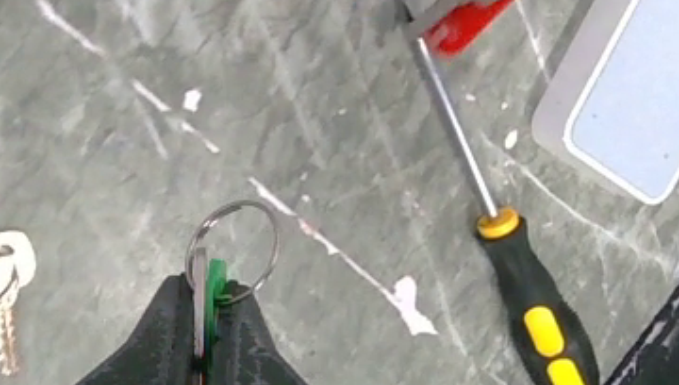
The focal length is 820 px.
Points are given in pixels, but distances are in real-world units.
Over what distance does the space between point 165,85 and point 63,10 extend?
4.3 cm

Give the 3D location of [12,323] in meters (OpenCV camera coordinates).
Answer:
(-0.117, 0.047, 0.279)

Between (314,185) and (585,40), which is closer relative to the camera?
(314,185)

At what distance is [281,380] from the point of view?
96mm

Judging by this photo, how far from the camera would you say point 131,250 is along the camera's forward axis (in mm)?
293

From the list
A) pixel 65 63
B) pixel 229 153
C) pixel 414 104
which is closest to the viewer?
pixel 65 63

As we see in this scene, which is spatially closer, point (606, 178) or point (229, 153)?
point (229, 153)

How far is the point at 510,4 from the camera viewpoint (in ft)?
1.119

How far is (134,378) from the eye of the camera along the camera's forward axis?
0.094m

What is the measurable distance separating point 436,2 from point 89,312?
6.90 inches

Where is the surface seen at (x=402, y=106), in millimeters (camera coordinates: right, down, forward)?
(24, -34, 331)

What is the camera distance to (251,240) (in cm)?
31.4

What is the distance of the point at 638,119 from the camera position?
357mm

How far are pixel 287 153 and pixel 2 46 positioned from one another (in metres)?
0.111

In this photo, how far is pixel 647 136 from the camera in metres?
0.361

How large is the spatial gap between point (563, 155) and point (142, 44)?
185mm

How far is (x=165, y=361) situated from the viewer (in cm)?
10.0

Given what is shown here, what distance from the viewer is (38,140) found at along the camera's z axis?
0.270 meters

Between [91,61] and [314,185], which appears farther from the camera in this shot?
[314,185]

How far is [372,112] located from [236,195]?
6.4 centimetres

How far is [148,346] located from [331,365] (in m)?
0.243

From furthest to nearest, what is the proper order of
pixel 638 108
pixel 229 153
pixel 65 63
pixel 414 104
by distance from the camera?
1. pixel 638 108
2. pixel 414 104
3. pixel 229 153
4. pixel 65 63

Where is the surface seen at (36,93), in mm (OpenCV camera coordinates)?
(-103, -34, 266)
